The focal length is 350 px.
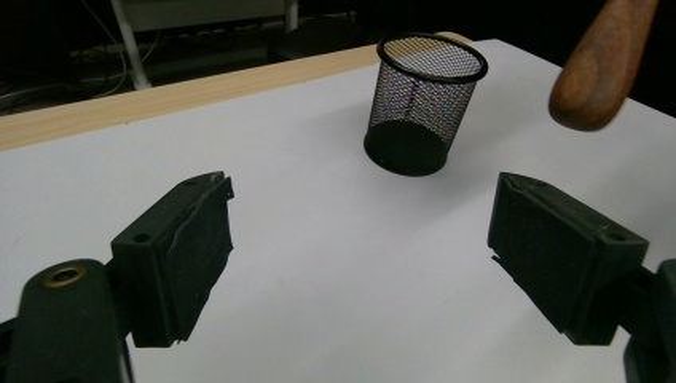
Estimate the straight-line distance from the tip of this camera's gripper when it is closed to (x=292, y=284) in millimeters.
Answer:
138

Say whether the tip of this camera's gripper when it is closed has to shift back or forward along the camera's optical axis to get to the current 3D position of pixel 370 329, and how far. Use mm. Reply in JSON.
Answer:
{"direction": "forward", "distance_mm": 101}

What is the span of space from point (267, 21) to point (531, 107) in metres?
2.058

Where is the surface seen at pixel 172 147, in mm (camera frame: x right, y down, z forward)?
(-151, -40, 316)

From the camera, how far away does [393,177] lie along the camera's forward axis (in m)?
0.316

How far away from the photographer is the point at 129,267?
2.59 inches

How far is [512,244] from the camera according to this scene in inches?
3.70

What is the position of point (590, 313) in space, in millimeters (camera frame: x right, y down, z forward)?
(53, 26, 72)

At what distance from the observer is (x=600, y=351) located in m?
0.217

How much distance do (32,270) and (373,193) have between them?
0.243 meters

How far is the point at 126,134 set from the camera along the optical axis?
32.3 centimetres

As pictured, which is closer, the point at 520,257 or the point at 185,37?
the point at 520,257

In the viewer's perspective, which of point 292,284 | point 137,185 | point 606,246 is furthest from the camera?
point 137,185

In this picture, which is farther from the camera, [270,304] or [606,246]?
[270,304]

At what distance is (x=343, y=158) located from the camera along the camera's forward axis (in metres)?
0.329

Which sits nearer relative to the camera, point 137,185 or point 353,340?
point 353,340

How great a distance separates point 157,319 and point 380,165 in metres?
0.272

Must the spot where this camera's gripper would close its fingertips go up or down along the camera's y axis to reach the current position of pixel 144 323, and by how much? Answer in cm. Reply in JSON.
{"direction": "down", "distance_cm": 2.4}

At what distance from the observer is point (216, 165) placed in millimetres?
305

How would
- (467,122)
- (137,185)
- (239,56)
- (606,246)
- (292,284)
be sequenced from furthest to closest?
(239,56) > (467,122) > (137,185) > (292,284) > (606,246)

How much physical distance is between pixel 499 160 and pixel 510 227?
28.5cm

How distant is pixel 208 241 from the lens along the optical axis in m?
0.085

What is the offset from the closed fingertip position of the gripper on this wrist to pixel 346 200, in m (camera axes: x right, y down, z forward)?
(-0.003, 0.005, 0.179)

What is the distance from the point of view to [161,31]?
1794 millimetres

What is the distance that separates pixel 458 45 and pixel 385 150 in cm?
11.2

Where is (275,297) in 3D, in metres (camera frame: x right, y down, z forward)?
(-0.040, 0.068, 0.222)

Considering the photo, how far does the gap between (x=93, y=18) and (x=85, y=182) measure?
5.466 feet
